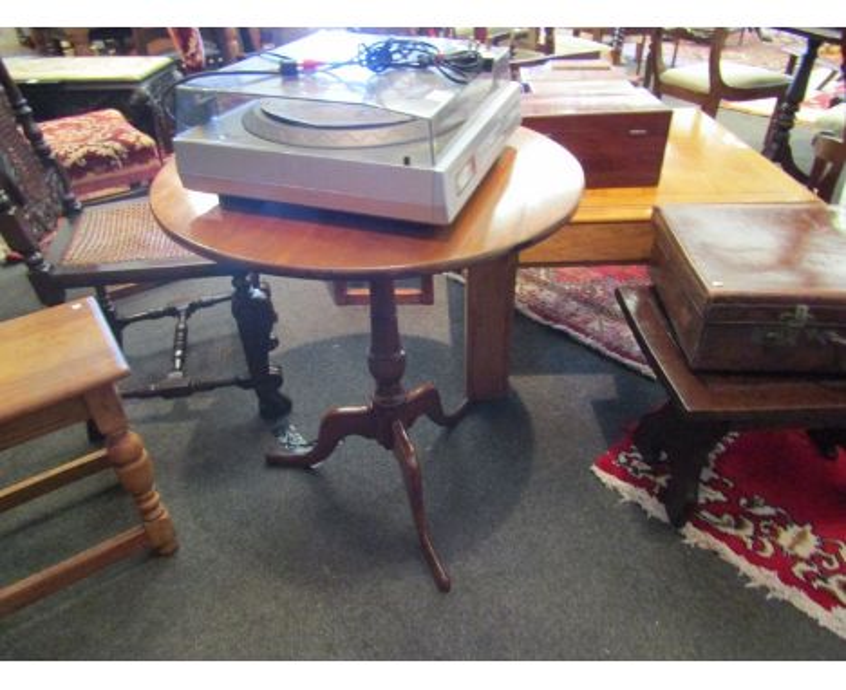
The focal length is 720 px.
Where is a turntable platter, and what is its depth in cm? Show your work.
Position in the image: (328, 123)
Endpoints: (243, 118), (425, 132)
Span in pixels = sqrt((425 - 243)**2 + (132 - 118)**2) = 183 px
Physical span ~ 24.6 cm
Distance = focal length * physical span / span in pixels = 720 * 24.6 / 183 = 96.8 cm
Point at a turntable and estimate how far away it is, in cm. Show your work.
Position in the image: (347, 129)
Endpoints: (178, 129), (517, 125)
Span in pixels = sqrt((517 - 178)**2 + (129 - 125)**2) = 339 px
Physical span ~ 45.9 cm
Distance = focal length * physical span / span in pixels = 720 * 45.9 / 339 = 97.5 cm
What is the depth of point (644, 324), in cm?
142.4
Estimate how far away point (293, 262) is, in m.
0.907
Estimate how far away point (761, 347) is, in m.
1.251
